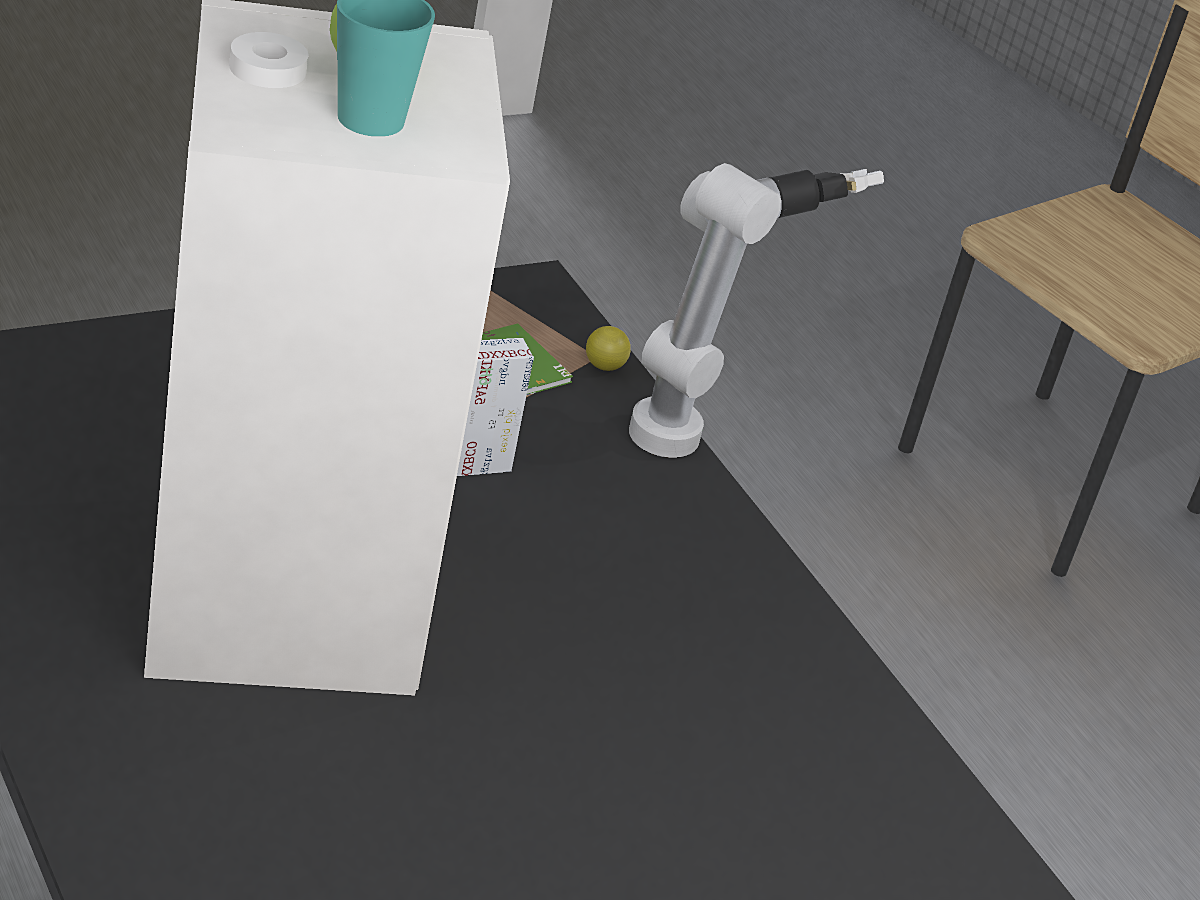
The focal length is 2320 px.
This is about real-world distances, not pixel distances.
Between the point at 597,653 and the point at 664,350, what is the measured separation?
42.6cm

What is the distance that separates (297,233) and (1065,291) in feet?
6.716

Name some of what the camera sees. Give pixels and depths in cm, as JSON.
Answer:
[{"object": "cup", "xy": [379, 61], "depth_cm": 201.6}]

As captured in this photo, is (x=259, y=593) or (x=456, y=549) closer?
(x=259, y=593)

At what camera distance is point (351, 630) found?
234.8 centimetres

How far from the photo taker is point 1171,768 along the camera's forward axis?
3.624 m

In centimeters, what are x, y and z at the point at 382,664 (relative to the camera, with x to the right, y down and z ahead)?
(-22.4, 22.0, 238.1)

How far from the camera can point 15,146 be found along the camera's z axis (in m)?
4.460

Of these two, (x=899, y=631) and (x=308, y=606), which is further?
(x=899, y=631)

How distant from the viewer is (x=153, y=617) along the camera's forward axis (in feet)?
7.589

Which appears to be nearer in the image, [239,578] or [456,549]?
[239,578]

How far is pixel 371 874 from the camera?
2206 mm

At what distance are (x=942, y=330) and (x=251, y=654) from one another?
6.430ft

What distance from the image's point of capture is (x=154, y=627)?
2.321 m

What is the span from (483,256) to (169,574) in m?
0.476

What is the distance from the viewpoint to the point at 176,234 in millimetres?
4318

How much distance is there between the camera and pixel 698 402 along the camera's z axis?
418.7 cm

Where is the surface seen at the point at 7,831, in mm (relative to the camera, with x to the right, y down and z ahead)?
(-793, 510, 3100)
